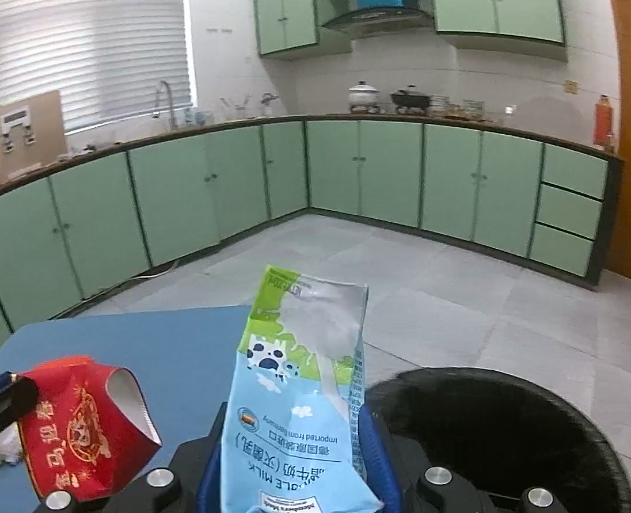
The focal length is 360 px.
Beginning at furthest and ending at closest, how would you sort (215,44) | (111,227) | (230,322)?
(215,44)
(111,227)
(230,322)

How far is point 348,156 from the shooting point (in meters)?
2.360

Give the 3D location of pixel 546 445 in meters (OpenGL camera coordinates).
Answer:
(0.263, -0.194, -0.287)

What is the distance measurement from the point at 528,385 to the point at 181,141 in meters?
1.896

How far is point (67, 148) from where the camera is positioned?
4.913 ft

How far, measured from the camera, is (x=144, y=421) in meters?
0.124

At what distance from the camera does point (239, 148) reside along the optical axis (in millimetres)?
2089

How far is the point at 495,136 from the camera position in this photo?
1.677 meters

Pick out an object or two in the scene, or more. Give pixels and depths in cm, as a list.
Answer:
- black-lined trash bin (517, 422): 31.5 cm
- squashed blue-and-green milk carton (298, 434): 8.8 cm

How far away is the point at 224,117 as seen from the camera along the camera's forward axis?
2.513 metres

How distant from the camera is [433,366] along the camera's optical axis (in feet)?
3.597

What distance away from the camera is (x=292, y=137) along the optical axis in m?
2.437

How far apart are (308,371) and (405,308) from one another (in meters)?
1.389

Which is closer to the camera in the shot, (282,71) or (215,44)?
(215,44)

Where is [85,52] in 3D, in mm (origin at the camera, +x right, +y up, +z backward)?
(-1366, 1355, -1578)

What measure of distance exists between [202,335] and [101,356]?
0.515 ft

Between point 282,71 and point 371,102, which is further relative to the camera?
point 282,71

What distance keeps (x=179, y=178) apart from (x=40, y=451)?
1.893 metres
